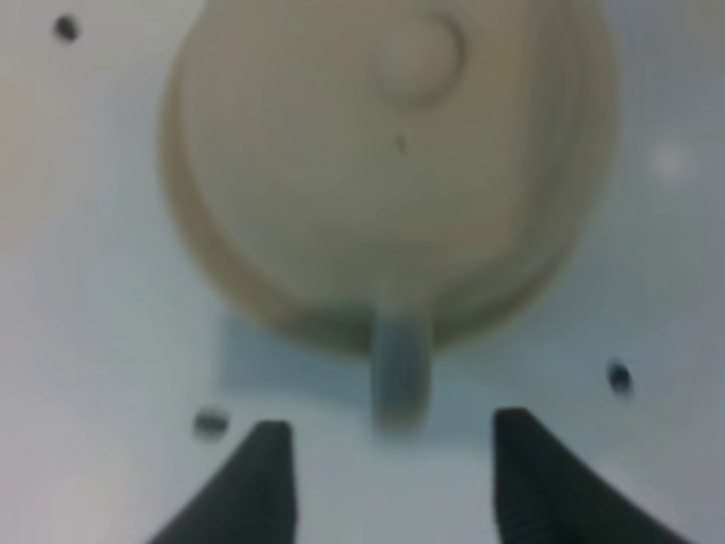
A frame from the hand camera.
<question>Length of the straight line joining point (x=647, y=317) and point (x=548, y=69)? Report lengths in millimeters. Reply in plain English.</question>
<answer>The vector from point (x=647, y=317) to point (x=548, y=69) has a length of 77 millimetres.</answer>
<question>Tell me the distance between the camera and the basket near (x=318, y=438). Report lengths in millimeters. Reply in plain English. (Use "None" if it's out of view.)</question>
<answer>None</answer>
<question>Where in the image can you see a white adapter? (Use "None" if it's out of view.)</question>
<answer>None</answer>
